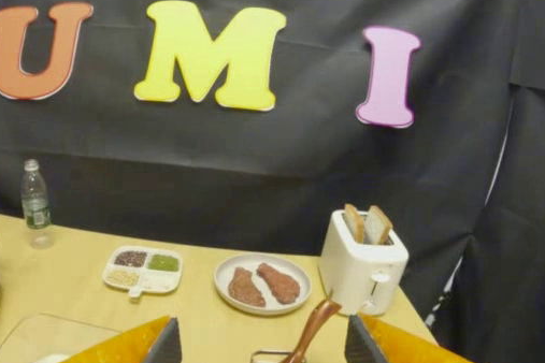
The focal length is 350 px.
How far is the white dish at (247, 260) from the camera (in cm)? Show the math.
True size ≈ 20.3 cm
Edges: (215, 284), (311, 284)
Apparent size = 311 - 215 = 96 px
Distance = focal length × true size / apparent size = 350 × 20.3 / 96 = 74.0 cm
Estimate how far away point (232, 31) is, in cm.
81.4
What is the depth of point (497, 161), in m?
0.951
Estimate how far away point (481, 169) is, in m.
0.956
